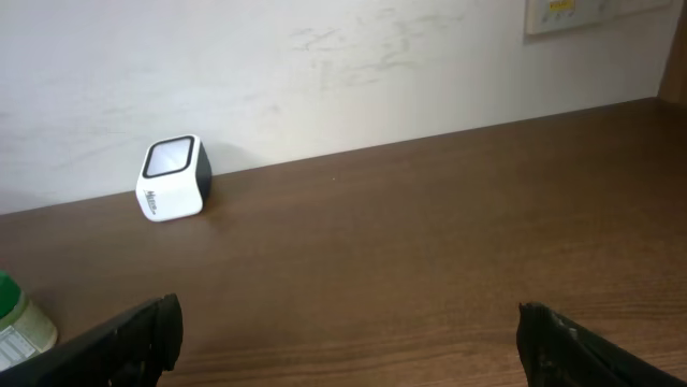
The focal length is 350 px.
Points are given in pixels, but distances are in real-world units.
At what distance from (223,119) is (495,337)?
513 mm

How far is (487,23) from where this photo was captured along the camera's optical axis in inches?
21.05

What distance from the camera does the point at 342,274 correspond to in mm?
354

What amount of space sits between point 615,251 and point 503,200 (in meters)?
0.12

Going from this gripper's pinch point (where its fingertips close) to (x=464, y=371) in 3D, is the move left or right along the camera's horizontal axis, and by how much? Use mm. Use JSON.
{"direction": "right", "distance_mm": 88}

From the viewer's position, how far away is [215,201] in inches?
21.53

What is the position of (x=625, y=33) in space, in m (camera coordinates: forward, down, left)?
(0.553, -0.253, -0.456)

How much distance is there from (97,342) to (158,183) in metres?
0.48

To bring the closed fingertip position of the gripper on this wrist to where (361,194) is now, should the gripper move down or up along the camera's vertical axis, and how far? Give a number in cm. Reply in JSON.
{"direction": "up", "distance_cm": 3.2}

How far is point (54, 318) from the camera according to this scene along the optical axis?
37.3 centimetres

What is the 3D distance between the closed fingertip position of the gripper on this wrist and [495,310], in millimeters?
237

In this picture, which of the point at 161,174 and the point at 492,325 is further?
the point at 161,174

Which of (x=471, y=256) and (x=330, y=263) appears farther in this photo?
(x=330, y=263)

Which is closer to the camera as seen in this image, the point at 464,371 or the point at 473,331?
the point at 464,371

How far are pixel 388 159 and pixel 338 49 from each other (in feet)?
0.62

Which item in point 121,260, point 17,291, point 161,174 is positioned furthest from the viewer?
point 161,174

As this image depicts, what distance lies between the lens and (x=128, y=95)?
0.57 meters

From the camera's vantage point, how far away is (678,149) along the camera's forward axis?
1.471ft

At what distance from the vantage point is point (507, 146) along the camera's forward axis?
0.54 metres

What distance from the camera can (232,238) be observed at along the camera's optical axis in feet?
1.47

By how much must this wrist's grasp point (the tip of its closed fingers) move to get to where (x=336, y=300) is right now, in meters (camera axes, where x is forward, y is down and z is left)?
(0.231, 0.066, 0.003)

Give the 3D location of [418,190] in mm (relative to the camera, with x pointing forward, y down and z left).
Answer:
(469, -2, -105)

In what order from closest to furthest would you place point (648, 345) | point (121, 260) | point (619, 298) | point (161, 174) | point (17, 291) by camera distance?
point (648, 345), point (619, 298), point (17, 291), point (121, 260), point (161, 174)

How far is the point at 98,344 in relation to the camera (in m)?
0.07

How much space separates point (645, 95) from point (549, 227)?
44.8 centimetres

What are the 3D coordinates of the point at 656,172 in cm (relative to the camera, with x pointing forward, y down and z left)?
(41.2, -2.4, -37.7)

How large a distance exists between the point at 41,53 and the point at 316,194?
47.7cm
